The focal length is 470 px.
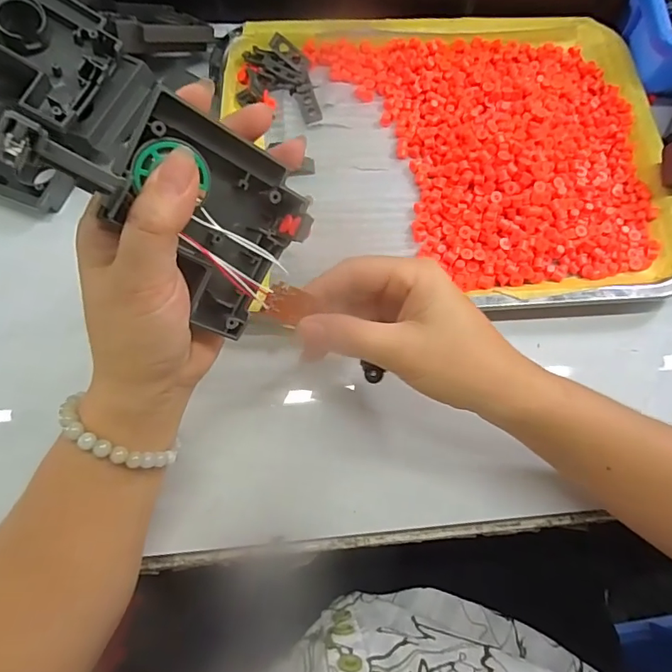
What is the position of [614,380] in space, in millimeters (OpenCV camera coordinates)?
(199, 32, 330)

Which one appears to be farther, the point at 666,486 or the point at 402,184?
the point at 402,184

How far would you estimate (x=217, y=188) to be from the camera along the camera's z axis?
8.66 inches

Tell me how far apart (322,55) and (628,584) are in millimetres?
933

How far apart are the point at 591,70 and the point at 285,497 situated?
426 mm

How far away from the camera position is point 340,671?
0.812 ft

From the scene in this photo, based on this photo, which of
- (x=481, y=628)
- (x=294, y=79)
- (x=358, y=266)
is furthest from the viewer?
(x=294, y=79)

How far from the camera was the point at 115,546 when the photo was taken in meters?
0.247

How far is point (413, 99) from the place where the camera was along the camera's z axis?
0.377 metres

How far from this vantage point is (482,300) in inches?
12.58

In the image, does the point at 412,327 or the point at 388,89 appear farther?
the point at 388,89

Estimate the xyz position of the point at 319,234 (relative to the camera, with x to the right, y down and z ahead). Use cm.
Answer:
(-1.2, -7.7, 35.7)

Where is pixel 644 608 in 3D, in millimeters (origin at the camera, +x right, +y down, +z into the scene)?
(512, 452, 778)

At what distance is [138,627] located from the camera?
1.680 ft

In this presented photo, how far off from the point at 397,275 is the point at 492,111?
8.67 inches

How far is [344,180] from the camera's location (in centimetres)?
36.9

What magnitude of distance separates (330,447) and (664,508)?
0.192m

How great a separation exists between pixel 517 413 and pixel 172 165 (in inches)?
7.42

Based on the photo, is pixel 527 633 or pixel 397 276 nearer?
pixel 397 276

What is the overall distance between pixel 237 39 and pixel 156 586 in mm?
545

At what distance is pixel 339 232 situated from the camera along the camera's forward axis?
35.9 centimetres

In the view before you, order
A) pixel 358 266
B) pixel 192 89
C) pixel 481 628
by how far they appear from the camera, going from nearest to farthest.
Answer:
pixel 192 89, pixel 358 266, pixel 481 628

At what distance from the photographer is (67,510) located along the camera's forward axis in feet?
0.757
